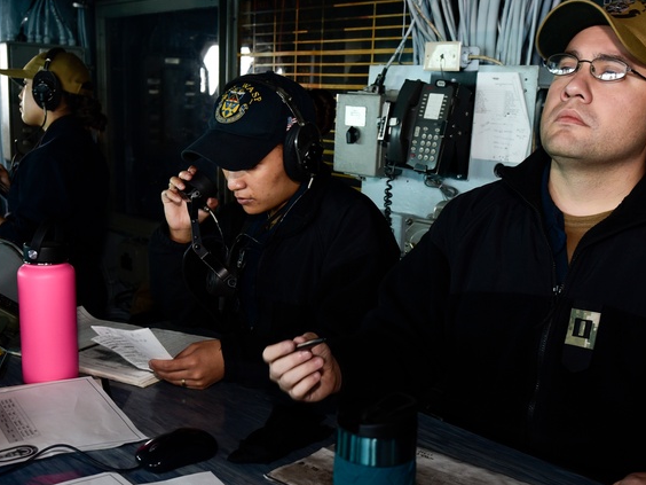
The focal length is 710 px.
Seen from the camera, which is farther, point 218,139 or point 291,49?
point 291,49

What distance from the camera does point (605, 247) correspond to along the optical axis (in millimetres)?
1497

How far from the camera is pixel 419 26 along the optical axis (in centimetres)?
303

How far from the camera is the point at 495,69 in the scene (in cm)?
268

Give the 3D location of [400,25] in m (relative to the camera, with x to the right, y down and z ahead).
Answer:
(0.38, -1.05, 3.41)

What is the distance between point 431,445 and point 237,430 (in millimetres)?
364

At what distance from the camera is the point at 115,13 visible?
499 centimetres

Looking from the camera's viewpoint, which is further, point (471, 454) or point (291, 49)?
point (291, 49)

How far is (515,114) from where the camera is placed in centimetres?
263

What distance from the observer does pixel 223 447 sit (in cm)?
128

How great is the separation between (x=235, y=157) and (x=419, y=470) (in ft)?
3.20

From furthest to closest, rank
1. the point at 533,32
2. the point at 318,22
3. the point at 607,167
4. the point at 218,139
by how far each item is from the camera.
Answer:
the point at 318,22
the point at 533,32
the point at 218,139
the point at 607,167

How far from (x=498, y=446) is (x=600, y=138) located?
27.8 inches

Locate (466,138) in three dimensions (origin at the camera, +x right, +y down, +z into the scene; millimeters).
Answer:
(584, -423, 2842)

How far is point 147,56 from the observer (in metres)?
4.88

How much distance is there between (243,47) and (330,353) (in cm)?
321

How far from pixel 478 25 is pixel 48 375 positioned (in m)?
2.12

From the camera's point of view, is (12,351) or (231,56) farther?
(231,56)

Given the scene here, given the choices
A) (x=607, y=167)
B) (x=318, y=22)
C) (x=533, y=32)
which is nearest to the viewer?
(x=607, y=167)

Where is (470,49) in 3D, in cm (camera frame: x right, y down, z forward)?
(59, -77, 281)

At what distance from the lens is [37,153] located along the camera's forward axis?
9.54 feet

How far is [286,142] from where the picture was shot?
6.27 feet

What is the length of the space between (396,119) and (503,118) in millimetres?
450
